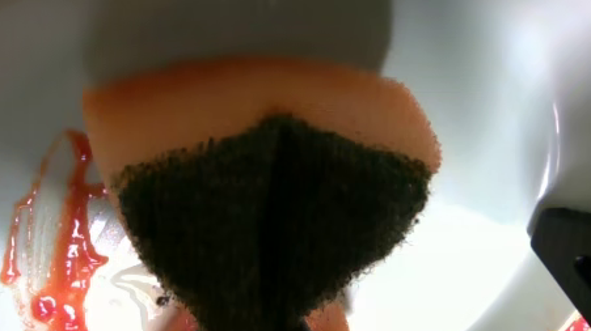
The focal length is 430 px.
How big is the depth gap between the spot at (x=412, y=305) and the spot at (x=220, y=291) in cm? 8 cm.
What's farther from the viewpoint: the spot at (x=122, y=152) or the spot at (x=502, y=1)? The spot at (x=502, y=1) is the more distant one.
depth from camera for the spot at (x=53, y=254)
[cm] Maybe 8 cm.
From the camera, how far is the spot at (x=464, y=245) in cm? Roughly 13 cm.
